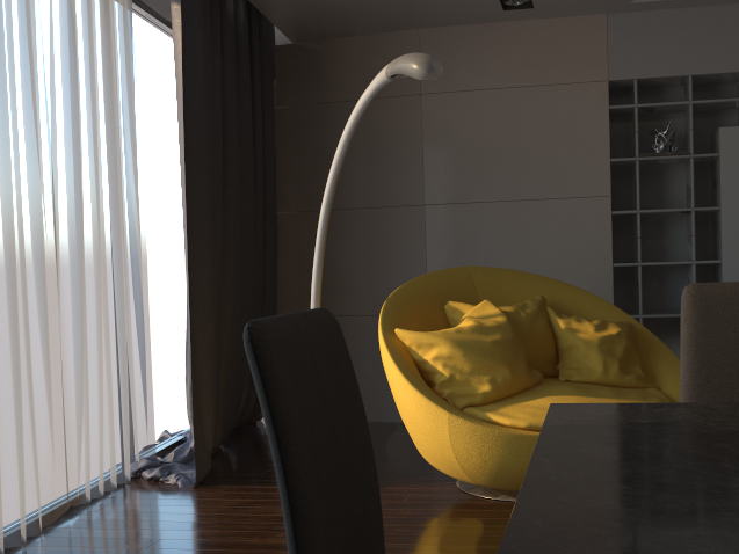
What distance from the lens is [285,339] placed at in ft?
4.33

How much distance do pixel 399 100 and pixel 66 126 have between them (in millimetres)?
2590

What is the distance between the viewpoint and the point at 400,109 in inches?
257

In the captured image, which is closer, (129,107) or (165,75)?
(129,107)

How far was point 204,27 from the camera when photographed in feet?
17.4

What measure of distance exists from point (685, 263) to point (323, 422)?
5161 mm

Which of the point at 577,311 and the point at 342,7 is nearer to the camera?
the point at 577,311

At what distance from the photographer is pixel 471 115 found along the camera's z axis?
252 inches

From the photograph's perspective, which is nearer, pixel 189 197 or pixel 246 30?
pixel 189 197

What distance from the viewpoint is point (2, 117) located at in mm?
3847

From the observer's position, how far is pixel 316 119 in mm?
6741

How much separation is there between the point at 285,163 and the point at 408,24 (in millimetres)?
1232

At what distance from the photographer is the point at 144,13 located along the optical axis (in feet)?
18.8

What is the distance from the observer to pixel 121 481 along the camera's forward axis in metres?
4.93

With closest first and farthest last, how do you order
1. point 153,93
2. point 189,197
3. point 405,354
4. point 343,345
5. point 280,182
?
1. point 343,345
2. point 405,354
3. point 189,197
4. point 153,93
5. point 280,182

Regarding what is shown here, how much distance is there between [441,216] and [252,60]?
1.50m

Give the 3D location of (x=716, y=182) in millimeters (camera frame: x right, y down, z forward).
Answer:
(2151, -585, 6284)

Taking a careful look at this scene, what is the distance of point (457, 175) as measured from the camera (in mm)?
6422

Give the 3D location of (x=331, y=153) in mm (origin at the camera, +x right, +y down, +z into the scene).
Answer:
(-247, -805, 6709)

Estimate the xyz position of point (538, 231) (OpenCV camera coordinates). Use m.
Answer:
(1.05, -0.28, 6.31)

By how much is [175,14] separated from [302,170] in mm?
2054

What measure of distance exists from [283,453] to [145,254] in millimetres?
4291

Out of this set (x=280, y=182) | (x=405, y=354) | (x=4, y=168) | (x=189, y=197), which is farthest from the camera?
(x=280, y=182)
